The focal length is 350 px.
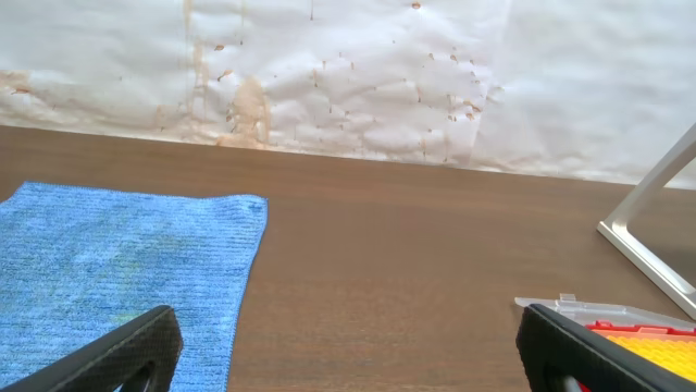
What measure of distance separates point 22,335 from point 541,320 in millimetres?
348

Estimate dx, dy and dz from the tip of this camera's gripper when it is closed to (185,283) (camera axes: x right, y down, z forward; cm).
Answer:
(-14.5, 4.5, 23.1)

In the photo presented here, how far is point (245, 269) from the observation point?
0.353m

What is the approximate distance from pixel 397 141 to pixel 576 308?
14.52 inches

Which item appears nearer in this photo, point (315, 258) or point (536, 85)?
point (315, 258)

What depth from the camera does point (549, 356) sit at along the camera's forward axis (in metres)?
0.078

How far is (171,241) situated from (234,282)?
9.6 cm

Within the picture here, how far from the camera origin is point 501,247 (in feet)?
1.444

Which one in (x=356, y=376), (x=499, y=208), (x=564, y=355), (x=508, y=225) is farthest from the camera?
(x=499, y=208)

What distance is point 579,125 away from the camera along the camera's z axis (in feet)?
2.031

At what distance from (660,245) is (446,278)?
1.147 ft

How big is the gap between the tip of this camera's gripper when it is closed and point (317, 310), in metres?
0.236

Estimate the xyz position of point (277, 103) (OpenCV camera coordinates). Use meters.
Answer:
(-0.104, -0.155, 0.588)

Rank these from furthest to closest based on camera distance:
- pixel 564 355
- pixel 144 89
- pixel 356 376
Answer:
pixel 144 89
pixel 356 376
pixel 564 355

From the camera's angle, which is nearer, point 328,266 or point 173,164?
point 328,266

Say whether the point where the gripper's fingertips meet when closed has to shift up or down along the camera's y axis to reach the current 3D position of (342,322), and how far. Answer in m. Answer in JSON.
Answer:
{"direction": "down", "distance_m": 0.075}

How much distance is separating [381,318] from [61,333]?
25.8 centimetres

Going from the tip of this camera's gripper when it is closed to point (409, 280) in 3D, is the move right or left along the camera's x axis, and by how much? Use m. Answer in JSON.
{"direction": "right", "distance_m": 0.073}

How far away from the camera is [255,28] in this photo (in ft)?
1.758

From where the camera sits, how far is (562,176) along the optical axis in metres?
0.663

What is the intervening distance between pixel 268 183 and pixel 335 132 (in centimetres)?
16.5

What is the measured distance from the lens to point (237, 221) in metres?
0.421

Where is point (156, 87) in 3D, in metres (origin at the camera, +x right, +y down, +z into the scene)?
(-0.299, -0.178, 0.570)

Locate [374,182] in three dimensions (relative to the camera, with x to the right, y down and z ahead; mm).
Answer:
(54, -23, 556)

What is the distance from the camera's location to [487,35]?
54.7 cm

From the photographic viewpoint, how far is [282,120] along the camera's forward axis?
1.966 feet

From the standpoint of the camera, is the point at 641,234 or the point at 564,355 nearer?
the point at 564,355
